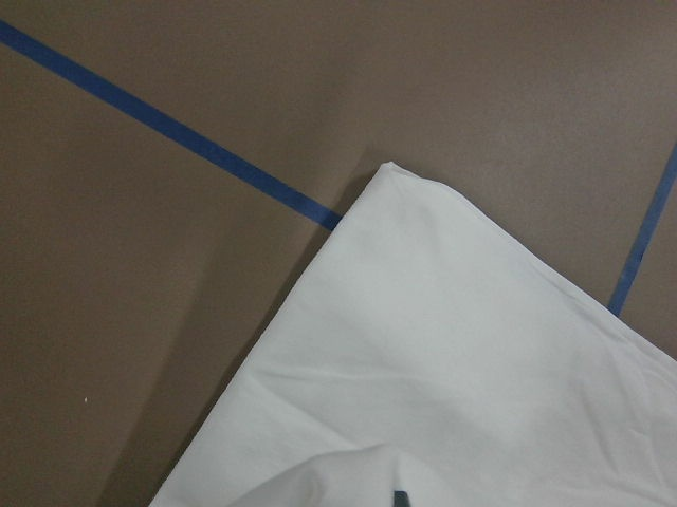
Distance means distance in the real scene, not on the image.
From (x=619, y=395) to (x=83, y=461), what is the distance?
306 millimetres

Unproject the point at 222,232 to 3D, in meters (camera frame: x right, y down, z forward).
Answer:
(-0.061, -0.012, 0.260)

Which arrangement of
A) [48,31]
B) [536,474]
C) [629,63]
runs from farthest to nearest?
[629,63]
[536,474]
[48,31]

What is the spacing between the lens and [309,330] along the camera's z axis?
0.263m

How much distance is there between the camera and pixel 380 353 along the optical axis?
26.8 centimetres

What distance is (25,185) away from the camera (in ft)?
0.794

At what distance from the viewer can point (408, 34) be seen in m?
0.286

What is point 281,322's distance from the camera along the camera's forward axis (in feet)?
0.855

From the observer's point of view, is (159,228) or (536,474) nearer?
(159,228)

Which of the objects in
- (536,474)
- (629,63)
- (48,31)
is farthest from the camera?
(629,63)

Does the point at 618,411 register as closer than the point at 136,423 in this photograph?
No

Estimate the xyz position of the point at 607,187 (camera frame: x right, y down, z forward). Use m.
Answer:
(0.168, -0.043, 0.308)

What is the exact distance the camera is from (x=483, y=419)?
0.279 metres

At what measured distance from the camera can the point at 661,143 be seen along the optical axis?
31.7cm

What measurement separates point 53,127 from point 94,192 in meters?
0.038

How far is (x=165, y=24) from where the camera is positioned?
0.852 ft

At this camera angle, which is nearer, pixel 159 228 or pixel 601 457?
pixel 159 228

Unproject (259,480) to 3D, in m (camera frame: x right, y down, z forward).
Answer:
(-0.041, 0.115, 0.252)

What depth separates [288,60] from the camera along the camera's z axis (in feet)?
0.892

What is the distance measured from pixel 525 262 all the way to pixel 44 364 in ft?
0.865

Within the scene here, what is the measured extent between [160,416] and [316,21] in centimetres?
23.0

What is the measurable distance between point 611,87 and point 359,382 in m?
0.244

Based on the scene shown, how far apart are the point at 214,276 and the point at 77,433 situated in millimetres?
103
